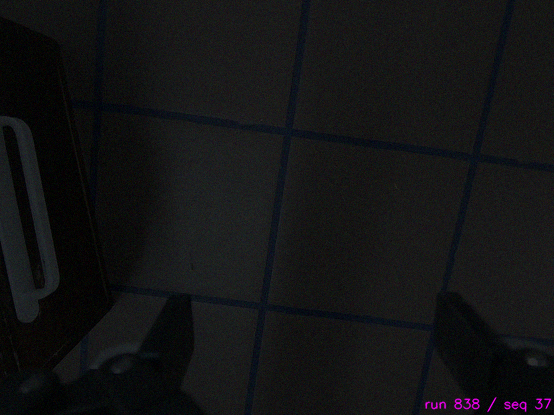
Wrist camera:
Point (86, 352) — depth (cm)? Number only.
55.5
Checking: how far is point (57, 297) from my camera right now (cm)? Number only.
42.2
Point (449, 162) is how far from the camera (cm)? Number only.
50.8
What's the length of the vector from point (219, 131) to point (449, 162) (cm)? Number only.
29.0
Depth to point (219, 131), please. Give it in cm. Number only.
50.1
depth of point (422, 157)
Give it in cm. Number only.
50.7
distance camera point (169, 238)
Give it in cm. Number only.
52.7
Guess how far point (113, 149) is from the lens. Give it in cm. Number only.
50.5
